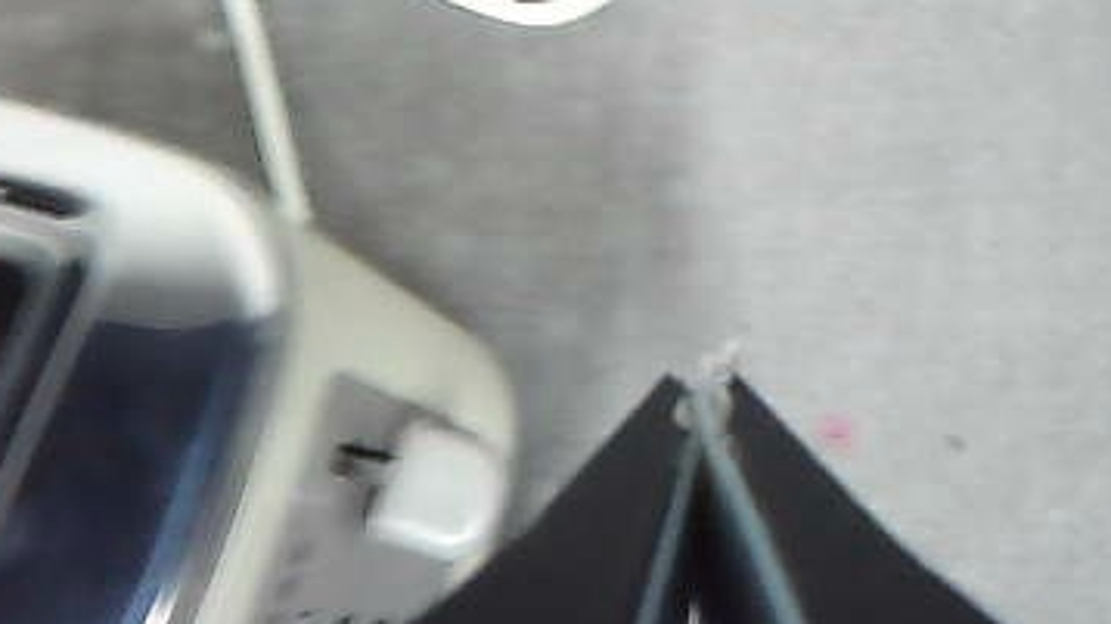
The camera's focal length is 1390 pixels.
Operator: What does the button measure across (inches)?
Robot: Approx. 1.1 inches.
